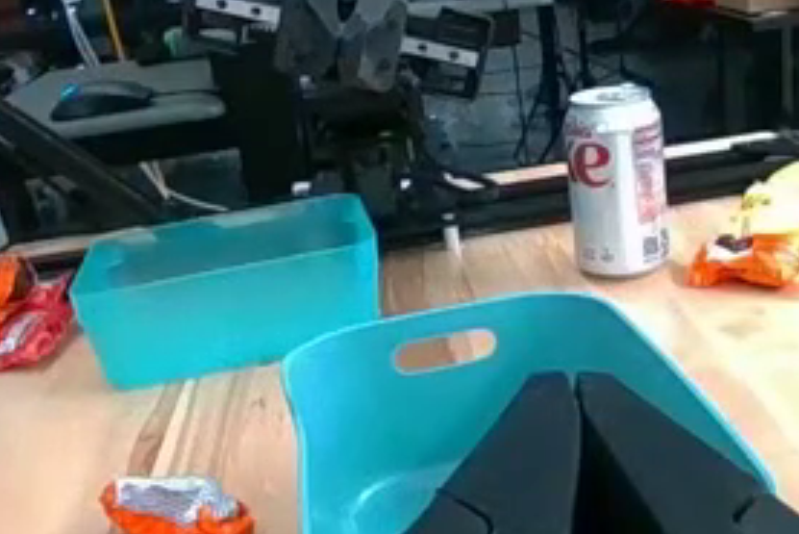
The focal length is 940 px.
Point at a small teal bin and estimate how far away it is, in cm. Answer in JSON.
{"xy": [209, 292], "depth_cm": 56.3}
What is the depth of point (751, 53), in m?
2.68
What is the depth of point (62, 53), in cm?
346.0
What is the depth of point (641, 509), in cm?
7.3
